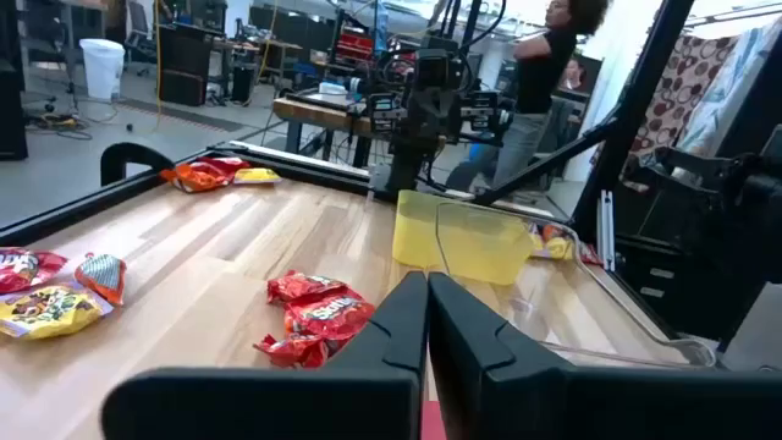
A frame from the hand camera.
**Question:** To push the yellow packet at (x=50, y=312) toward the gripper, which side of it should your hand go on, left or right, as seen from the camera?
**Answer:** left

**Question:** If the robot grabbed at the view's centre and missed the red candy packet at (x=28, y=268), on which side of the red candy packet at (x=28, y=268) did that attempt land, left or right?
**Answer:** right

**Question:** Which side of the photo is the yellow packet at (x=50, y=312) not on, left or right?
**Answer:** right

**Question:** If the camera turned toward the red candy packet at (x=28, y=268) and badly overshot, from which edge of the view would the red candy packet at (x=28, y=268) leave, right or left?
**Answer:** right

